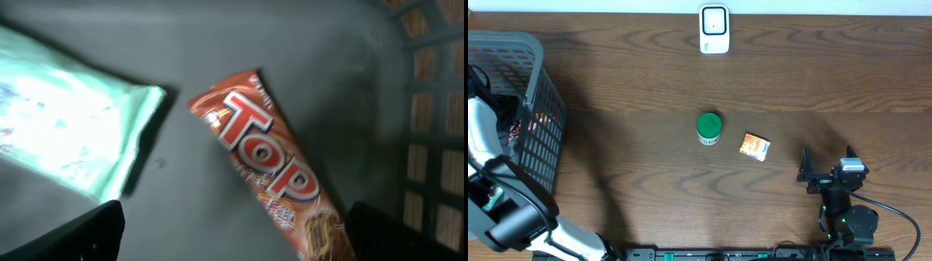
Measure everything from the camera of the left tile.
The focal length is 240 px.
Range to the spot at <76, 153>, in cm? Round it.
Looks like 14 centimeters.
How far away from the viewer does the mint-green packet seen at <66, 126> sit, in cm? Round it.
Looks like 14 centimeters.
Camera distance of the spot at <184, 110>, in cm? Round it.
I'd estimate 17 centimeters.
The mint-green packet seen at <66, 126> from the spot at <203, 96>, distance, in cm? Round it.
Just about 8 centimeters.
